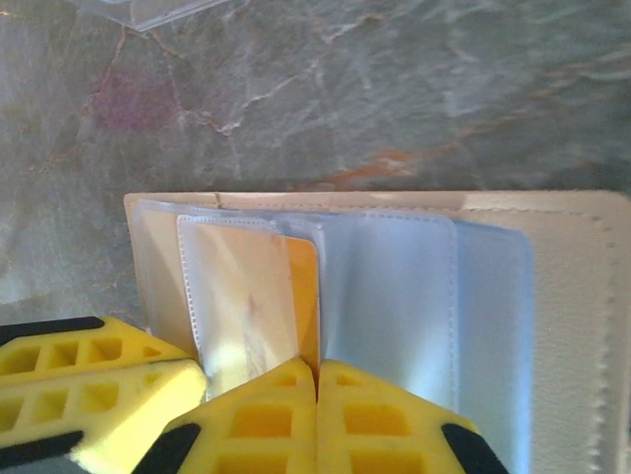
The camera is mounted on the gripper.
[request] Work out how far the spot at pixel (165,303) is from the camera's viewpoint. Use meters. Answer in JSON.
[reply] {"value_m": 0.160}
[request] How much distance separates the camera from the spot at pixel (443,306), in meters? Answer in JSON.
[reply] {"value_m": 0.081}
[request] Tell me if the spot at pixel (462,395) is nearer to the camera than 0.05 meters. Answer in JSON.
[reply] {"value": false}
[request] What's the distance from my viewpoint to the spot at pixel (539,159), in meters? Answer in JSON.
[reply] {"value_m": 0.067}
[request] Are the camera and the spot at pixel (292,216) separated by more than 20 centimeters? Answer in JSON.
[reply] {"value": false}
